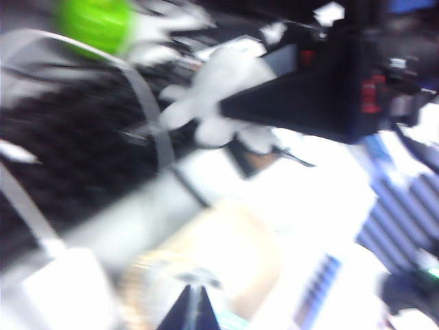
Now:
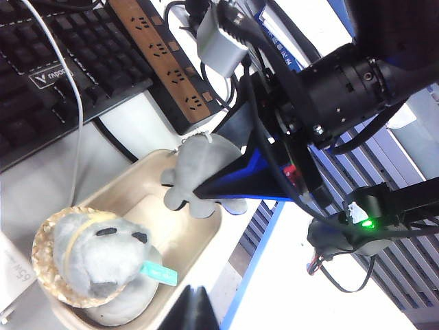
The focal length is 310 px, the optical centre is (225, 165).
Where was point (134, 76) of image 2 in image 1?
hidden
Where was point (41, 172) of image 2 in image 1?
[131, 216]
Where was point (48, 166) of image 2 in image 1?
[137, 211]
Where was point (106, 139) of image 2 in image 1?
[184, 186]
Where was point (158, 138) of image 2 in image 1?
[228, 186]
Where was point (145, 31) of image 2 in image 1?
hidden
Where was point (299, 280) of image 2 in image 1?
out of view
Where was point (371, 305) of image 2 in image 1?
out of view
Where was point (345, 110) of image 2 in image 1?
moved
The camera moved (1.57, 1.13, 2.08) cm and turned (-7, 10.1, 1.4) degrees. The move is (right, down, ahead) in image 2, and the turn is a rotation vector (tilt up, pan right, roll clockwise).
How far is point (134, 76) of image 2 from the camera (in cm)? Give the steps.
Same point in image 1: hidden, so can't triangulate
Depth by eye ≈ 36.7 cm
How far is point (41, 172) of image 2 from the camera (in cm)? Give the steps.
Same point in image 1: (131, 216)
Lens distortion: small
Corrected for the turn = (131, 216) rotated by (7, -10.1, -1.4) degrees = (70, 183)
Parallax in x = 70 − 41 = 29 px
Pixels from centre = 70 − 225 = -155 px
Depth = (focal length × move right − pixels from centre × move ahead) / parallax = (310 × 1.57 − (-155) × 2.08) / 29 = (486.7 − (-322.4)) / 29 = 809.1 / 29 = 27.9 cm
